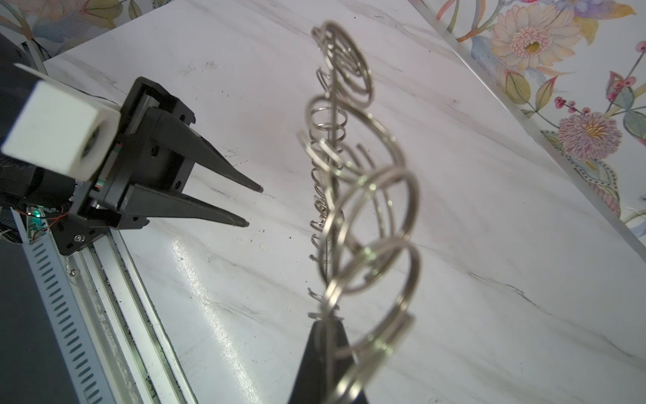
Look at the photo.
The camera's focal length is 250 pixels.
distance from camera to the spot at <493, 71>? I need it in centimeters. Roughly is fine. 52 cm
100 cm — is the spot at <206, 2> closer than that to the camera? yes
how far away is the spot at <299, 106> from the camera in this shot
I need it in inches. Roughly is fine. 19 in
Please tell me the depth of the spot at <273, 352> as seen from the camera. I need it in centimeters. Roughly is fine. 38 cm
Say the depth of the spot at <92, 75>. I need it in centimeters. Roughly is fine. 47 cm
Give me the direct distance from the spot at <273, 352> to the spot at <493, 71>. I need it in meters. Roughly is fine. 0.65 m
